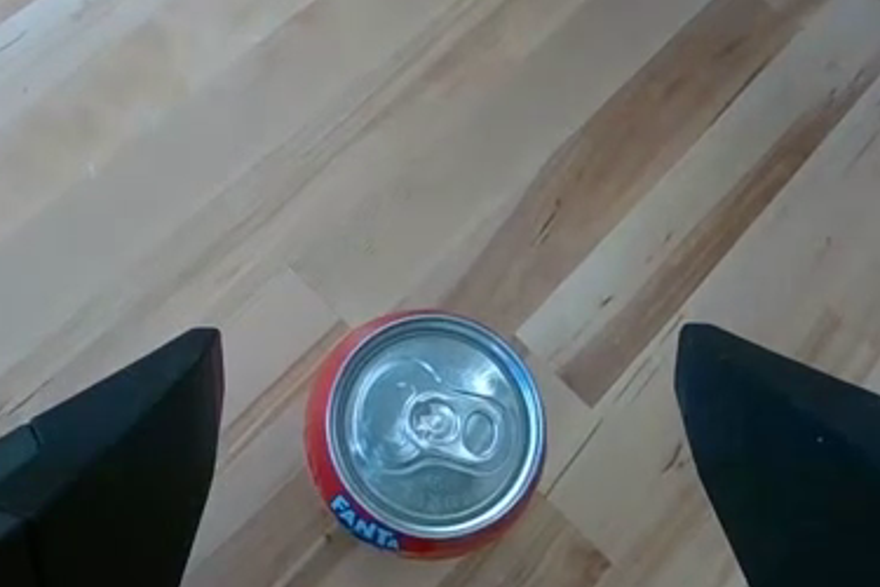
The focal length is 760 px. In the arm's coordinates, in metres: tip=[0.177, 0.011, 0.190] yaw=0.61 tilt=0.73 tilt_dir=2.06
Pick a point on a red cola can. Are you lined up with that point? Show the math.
Red cola can: at (428, 407)
Spot straight below the gripper: (389, 437)
Error right in the image ≈ 0.010 m
Error up in the image ≈ 0.007 m
Image right, in the arm's axes = (cos(yaw), sin(yaw)) = (cos(0.61), sin(0.61)) = (0.820, 0.573)
Image up, in the arm's axes = (-sin(yaw), cos(yaw)) = (-0.573, 0.820)
Move = error right × image right + error up × image up = 0.010 × (0.820, 0.573) + 0.007 × (-0.573, 0.820) = (0.004, 0.011) m
New position = tip + move = (0.177, 0.011) + (0.004, 0.011) = (0.181, 0.022) m
Distance to move = √(0.004² + 0.011²) = 0.012 m
Lined up (within 0.02 m)? 0.012 < 0.02, so yes
